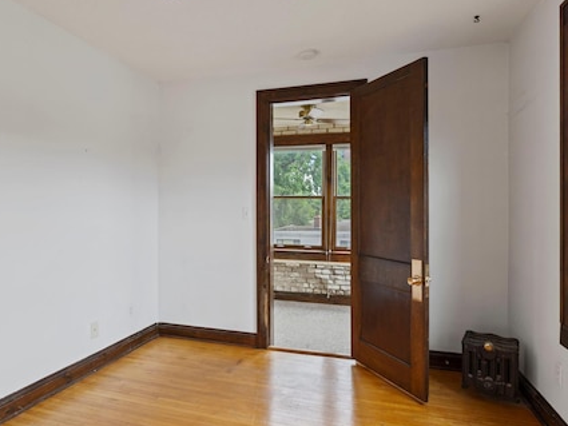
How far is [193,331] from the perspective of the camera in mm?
3737

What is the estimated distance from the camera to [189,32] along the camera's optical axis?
269 centimetres

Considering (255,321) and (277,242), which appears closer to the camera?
(255,321)

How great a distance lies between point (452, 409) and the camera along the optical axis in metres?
2.56

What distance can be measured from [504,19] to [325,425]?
2892 mm

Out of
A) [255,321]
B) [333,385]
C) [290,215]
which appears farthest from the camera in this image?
[290,215]

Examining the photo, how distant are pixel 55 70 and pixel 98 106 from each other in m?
0.46

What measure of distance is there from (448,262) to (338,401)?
1.43 m

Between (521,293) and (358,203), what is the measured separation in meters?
1.30

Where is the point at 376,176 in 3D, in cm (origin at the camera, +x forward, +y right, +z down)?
(301, 71, -29)

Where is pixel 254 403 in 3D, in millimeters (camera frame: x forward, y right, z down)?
(2549, -205, 1271)

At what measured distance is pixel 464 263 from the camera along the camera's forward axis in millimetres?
3175

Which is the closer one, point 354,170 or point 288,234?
point 354,170

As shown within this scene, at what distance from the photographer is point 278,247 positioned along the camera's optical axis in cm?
609

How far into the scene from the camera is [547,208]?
7.76 ft

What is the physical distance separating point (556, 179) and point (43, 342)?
11.0 feet

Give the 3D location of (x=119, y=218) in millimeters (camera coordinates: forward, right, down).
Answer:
(3267, -1467, 46)

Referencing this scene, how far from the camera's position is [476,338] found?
109 inches

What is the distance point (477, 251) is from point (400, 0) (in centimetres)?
199

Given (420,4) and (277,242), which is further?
(277,242)

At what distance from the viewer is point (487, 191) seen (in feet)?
10.3

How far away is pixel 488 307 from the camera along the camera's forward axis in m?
3.13

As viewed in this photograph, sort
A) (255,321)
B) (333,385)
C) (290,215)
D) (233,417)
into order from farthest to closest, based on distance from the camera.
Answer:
(290,215), (255,321), (333,385), (233,417)
